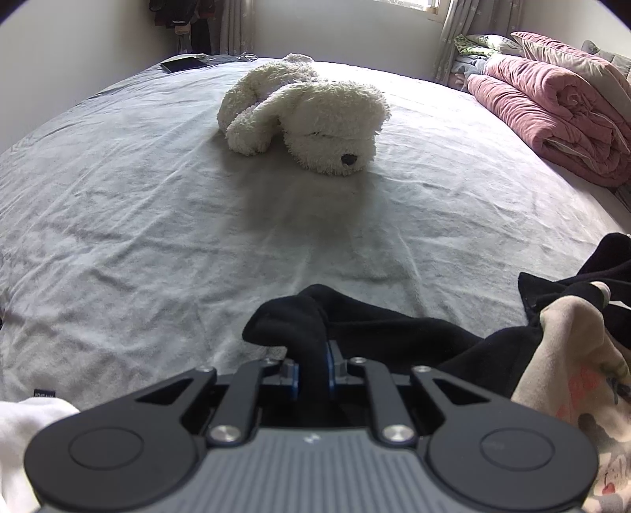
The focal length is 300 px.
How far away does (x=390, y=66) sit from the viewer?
1761 millimetres

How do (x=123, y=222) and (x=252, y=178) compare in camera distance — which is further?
(x=252, y=178)

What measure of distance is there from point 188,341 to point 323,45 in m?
2.40

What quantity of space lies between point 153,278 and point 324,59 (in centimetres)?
234.6

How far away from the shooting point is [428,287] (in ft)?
0.76

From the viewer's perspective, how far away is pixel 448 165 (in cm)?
40.5

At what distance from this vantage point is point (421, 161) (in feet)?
1.30

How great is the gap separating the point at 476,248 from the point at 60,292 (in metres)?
0.41

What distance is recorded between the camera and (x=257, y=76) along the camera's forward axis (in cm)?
38.0

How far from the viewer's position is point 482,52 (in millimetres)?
1117

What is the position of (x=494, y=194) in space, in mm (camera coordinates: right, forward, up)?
(273, 366, 124)

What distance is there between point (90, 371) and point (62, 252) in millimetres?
150

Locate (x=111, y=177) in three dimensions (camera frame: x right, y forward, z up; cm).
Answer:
(-26.5, 31.0, 13.3)

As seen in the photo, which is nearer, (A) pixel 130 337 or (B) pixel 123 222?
(A) pixel 130 337

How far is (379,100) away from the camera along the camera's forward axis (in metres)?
0.30

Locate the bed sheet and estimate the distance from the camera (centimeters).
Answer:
[138, 220], 25.3 centimeters

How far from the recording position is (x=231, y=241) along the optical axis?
0.25 m

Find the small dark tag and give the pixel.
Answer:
(43,394)

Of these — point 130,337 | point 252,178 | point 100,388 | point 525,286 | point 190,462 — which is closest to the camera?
point 190,462
